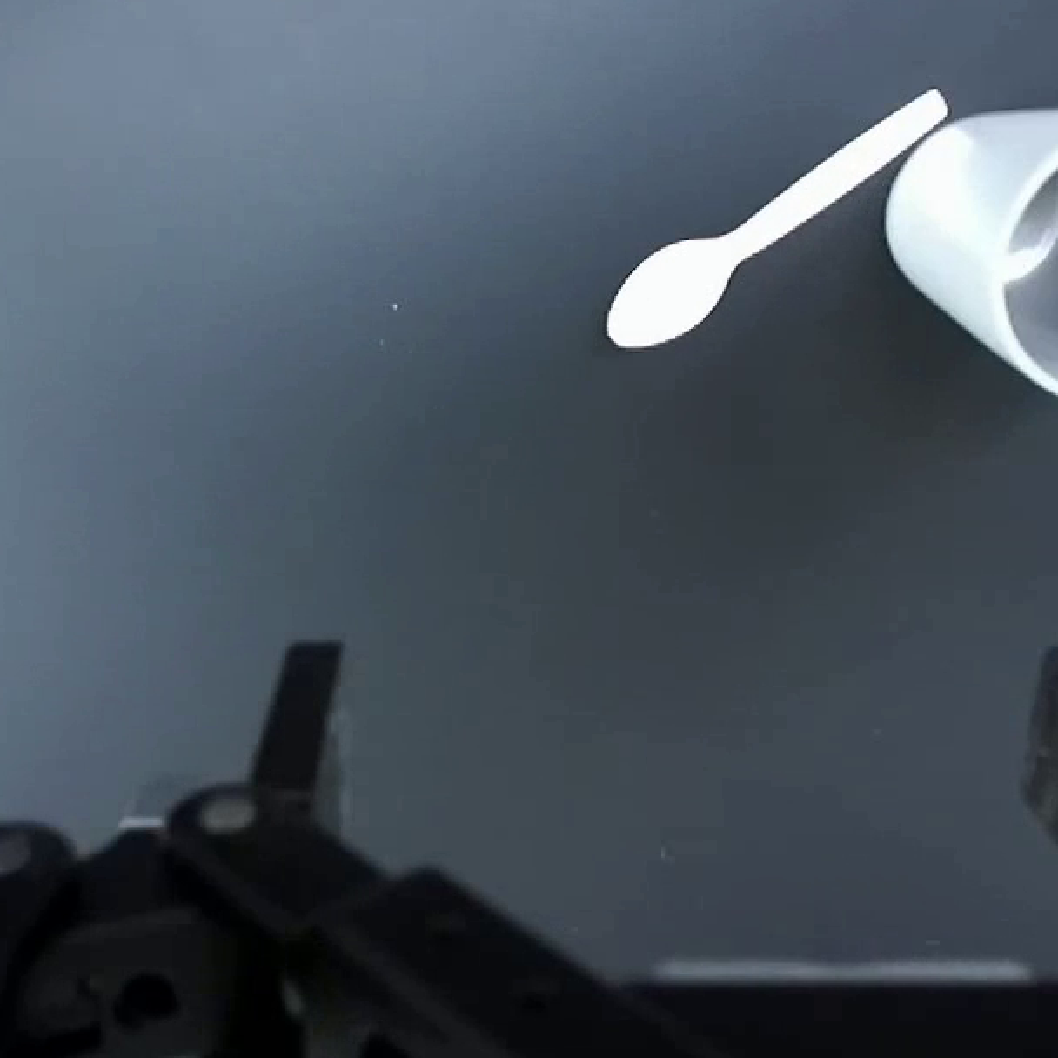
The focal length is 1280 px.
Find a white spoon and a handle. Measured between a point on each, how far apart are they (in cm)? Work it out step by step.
White spoon: pixel (672, 287), depth ≈ 49.3 cm
Handle: pixel (905, 127), depth ≈ 47.2 cm
Gap across the image ≈ 9.9 cm
Depth gap = 49.3 - 47.2 = 2.1 cm
Total distance = √(gap across the image² + depth gap²) = √(9.9² + 2.1²) = 10.1 cm
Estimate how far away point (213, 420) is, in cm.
52.1
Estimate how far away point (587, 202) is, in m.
0.484
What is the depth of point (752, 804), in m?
0.586
